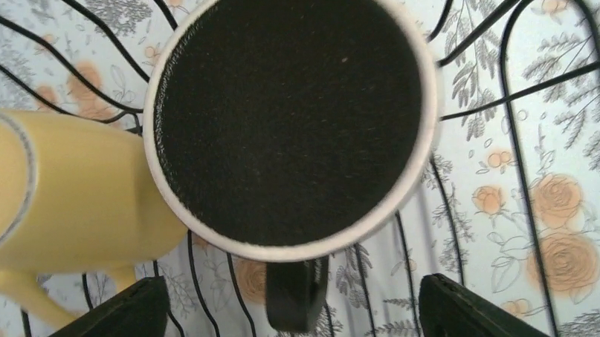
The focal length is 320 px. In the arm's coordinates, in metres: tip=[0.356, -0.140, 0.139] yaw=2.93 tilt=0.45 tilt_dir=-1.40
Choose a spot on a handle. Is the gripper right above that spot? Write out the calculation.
Handle: pixel (297, 280)
Where the gripper would land: (295, 286)
Offset right in the image ≈ 0.000 m
Offset up in the image ≈ 0.002 m
Image right, in the arm's axes = (cos(yaw), sin(yaw)) = (cos(2.93), sin(2.93)) = (-0.978, 0.210)
Image up, in the arm's axes = (-sin(yaw), cos(yaw)) = (-0.210, -0.978)
Move = offset right · image right + offset up · image up = 0.000 · (-0.978, 0.210) + 0.002 · (-0.210, -0.978) = (0.000, -0.002) m
New position = tip + move = (0.356, -0.140) + (0.000, -0.002) = (0.356, -0.142) m
Distance to move = √(0.000² + (-0.002)²) = 0.002 m
Lined up (within 0.02 m)? 0.002 < 0.02, so yes
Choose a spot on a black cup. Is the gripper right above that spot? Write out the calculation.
Black cup: pixel (290, 133)
Where the gripper would land: (295, 286)
Offset right in the image ≈ 0.000 m
Offset up in the image ≈ 0.046 m
Image right, in the arm's axes = (cos(yaw), sin(yaw)) = (cos(2.93), sin(2.93)) = (-0.978, 0.210)
Image up, in the arm's axes = (-sin(yaw), cos(yaw)) = (-0.210, -0.978)
Move = offset right · image right + offset up · image up = 0.000 · (-0.978, 0.210) + 0.046 · (-0.210, -0.978) = (-0.010, -0.045) m
New position = tip + move = (0.356, -0.140) + (-0.010, -0.045) = (0.346, -0.185) m
Distance to move = √((-0.010)² + (-0.045)²) = 0.046 m
Lined up (within 0.02 m)? 0.046 ≥ 0.02, so no
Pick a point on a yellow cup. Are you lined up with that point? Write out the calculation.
Yellow cup: pixel (71, 214)
Where the gripper would land: (295, 286)
Offset right in the image ≈ -0.089 m
Offset up in the image ≈ 0.021 m
Image right, in the arm's axes = (cos(yaw), sin(yaw)) = (cos(2.93), sin(2.93)) = (-0.978, 0.210)
Image up, in the arm's axes = (-sin(yaw), cos(yaw)) = (-0.210, -0.978)
Move = offset right · image right + offset up · image up = -0.089 · (-0.978, 0.210) + 0.021 · (-0.210, -0.978) = (0.083, -0.039) m
New position = tip + move = (0.356, -0.140) + (0.083, -0.039) = (0.439, -0.179) m
Distance to move = √(0.083² + (-0.039)²) = 0.092 m
Lined up (within 0.02 m)? 0.092 ≥ 0.02, so no
